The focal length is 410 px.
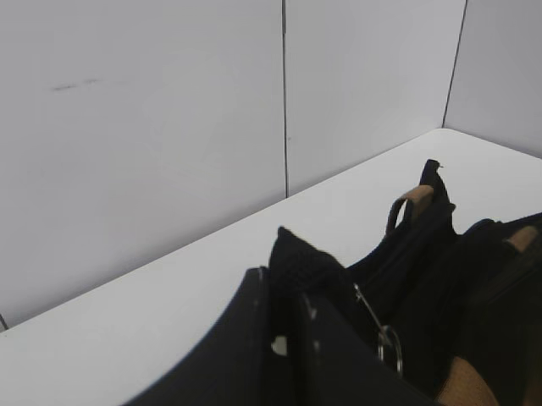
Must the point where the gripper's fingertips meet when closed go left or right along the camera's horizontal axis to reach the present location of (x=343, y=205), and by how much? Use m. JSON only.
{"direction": "right", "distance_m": 0.102}

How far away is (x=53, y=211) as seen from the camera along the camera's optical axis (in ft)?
1.416

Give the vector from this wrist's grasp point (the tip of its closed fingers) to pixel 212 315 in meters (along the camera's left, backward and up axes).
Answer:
(0.067, -0.328, -0.101)

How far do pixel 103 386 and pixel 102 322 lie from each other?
78 mm

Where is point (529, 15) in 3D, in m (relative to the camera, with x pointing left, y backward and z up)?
(-0.400, -0.654, 0.275)

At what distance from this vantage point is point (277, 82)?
0.533m

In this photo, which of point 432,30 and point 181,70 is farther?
point 432,30

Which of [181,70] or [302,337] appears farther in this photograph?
[181,70]

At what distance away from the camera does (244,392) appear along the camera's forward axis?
0.063m

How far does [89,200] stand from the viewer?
17.67 inches

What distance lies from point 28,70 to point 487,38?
697 mm

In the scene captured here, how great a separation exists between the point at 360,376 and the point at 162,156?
43.9 centimetres

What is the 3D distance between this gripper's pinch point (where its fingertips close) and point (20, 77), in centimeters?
34.8

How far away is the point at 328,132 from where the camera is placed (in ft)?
2.105

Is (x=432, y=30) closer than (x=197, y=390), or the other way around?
(x=197, y=390)

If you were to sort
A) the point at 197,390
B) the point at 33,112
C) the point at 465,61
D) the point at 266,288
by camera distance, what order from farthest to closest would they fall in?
the point at 465,61 → the point at 33,112 → the point at 266,288 → the point at 197,390

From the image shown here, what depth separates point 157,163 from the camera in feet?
1.572

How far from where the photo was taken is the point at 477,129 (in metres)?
0.797

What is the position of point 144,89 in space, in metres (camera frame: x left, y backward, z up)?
(0.133, -0.429, 0.105)

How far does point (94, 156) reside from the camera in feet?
1.408

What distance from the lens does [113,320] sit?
0.447 m

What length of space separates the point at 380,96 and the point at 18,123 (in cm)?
51.8

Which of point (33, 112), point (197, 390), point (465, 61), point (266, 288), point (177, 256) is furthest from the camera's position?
point (465, 61)

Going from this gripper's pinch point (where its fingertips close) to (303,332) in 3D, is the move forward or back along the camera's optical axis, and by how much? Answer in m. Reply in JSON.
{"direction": "back", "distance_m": 0.036}

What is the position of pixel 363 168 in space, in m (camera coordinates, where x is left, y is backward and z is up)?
(-0.155, -0.715, 0.039)

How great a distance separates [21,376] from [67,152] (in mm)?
215

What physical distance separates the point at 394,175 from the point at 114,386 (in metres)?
0.507
